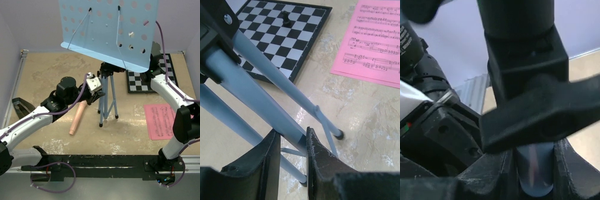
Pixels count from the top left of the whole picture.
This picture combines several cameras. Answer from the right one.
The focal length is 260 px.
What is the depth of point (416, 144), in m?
0.199
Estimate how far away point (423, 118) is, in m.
0.197
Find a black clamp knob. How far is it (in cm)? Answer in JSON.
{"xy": [555, 108], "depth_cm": 7.1}
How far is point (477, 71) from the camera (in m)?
0.860
